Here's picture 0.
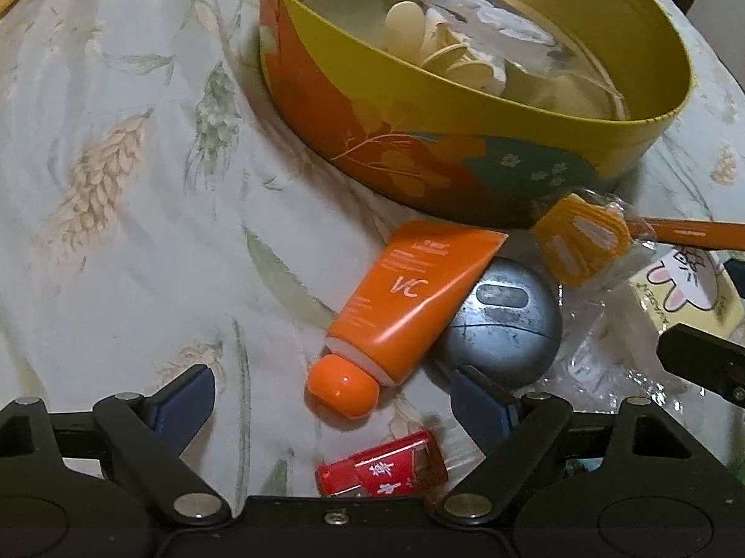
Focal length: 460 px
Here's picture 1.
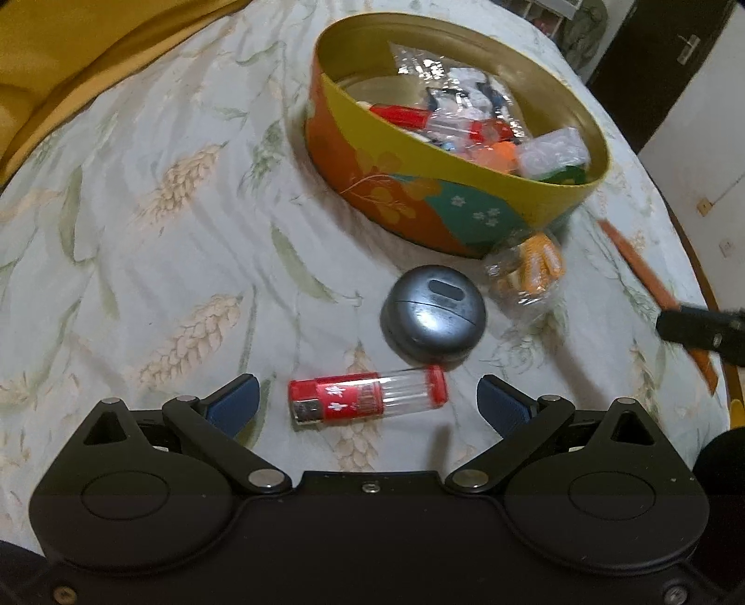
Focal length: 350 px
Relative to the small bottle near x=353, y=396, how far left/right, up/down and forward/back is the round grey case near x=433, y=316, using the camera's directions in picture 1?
4.7 cm right, 4.1 cm up, 2.3 cm forward

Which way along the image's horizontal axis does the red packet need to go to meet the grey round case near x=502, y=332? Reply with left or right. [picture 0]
right

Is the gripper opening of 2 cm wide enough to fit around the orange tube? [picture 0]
no

